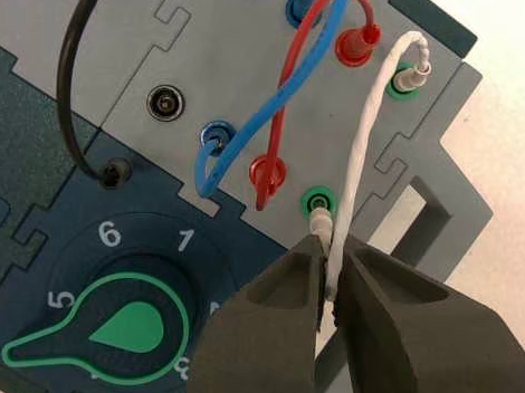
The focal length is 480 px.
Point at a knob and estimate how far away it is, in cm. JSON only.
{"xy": [125, 327], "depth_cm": 16.4}
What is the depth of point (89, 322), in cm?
16.4
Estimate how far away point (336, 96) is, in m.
0.18
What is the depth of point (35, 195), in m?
0.18
